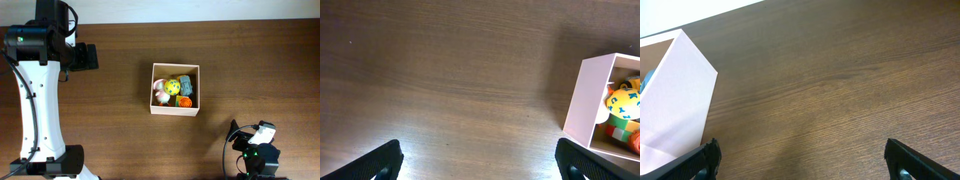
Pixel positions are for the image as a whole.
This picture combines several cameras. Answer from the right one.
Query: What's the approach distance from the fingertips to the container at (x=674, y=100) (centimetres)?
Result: Roughly 11.5 cm ahead of the tips.
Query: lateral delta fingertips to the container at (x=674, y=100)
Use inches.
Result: Just about 6.5 in left.
